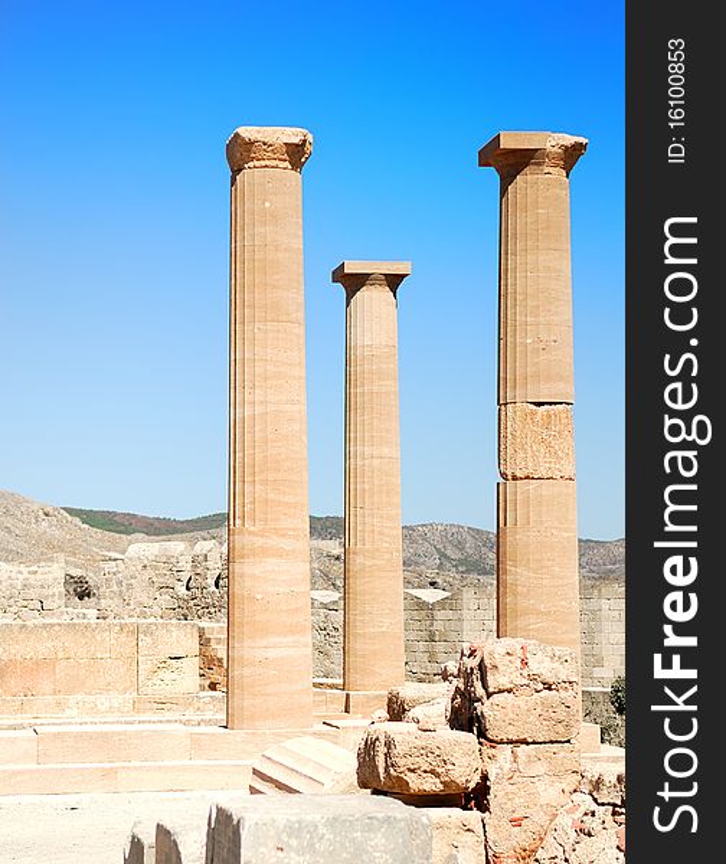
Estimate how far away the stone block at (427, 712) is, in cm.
1463.3
